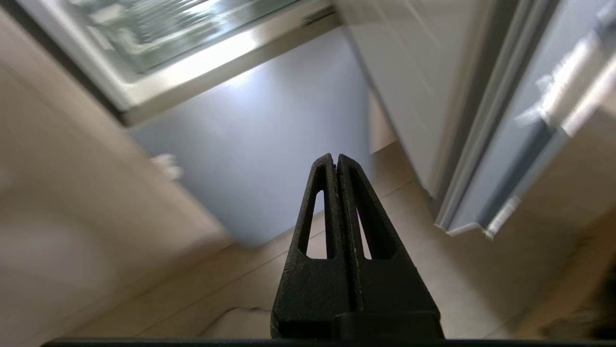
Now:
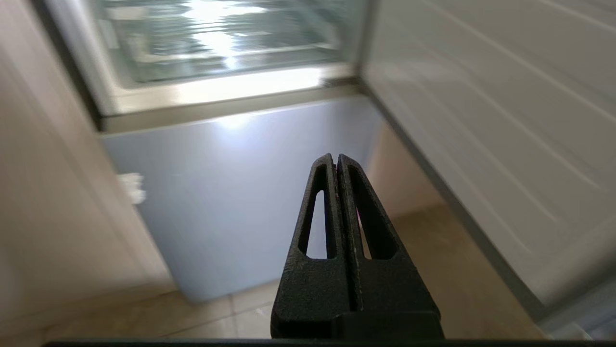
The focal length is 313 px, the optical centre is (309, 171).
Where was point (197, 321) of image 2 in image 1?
[259, 262]
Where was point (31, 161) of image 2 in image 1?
[82, 165]
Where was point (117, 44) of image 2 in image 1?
[110, 44]
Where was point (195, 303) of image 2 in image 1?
[253, 248]
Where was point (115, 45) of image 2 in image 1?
[108, 46]
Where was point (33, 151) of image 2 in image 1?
[80, 156]
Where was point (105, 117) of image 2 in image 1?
[124, 112]
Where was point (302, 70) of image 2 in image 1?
[286, 14]
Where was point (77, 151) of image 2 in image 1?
[113, 147]
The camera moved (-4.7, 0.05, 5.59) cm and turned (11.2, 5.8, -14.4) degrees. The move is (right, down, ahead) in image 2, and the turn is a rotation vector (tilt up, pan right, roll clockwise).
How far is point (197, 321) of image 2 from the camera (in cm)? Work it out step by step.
Match in image 1: (259, 262)
Lens distortion: small
Without the rotation = (259, 262) rotated by (-11.2, -5.8, 14.4) degrees = (189, 314)
Shift in x = 189 - 197 = -8 px, too small to triangulate
Depth ~ 109.5 cm
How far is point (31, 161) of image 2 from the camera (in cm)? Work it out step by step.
Match in image 1: (82, 165)
Lens distortion: small
Without the rotation = (82, 165) rotated by (-11.2, -5.8, 14.4) degrees = (32, 163)
Shift in y = 163 - 161 = 2 px, too small to triangulate
Depth ~ 64.6 cm
